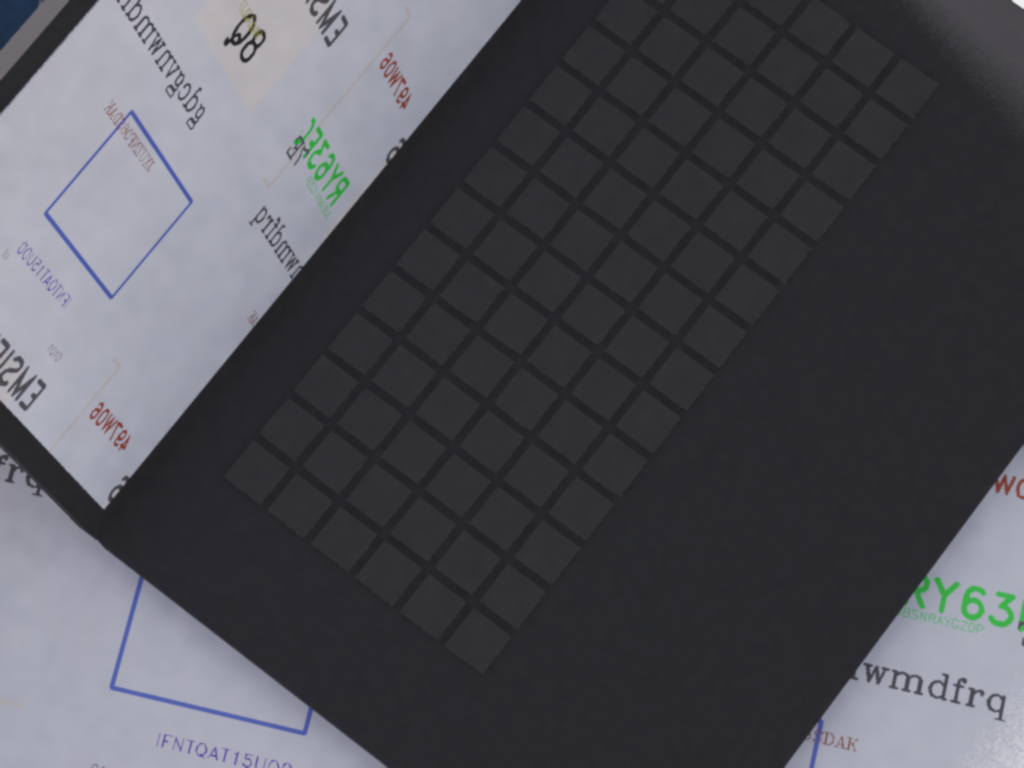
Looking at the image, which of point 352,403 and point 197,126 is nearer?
point 197,126

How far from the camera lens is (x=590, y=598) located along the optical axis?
36.89 inches

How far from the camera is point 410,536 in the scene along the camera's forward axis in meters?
0.941

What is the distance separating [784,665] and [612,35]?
231 millimetres

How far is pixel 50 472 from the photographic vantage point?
896 millimetres

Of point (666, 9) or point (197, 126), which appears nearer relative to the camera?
point (197, 126)

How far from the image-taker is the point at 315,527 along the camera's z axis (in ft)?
3.095

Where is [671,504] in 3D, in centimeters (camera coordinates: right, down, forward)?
(5.4, 4.1, 94.5)

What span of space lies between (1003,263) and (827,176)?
6.8 cm

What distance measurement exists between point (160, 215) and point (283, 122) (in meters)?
0.056

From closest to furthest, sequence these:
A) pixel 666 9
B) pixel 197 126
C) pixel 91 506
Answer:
pixel 197 126 → pixel 91 506 → pixel 666 9

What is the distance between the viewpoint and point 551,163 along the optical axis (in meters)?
0.974

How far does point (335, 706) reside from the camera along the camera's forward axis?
36.54 inches

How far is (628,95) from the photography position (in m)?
0.981

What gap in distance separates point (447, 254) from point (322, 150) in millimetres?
66

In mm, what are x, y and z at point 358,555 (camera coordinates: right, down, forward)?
(-52, 58, 940)

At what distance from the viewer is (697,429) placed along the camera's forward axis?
95.1cm
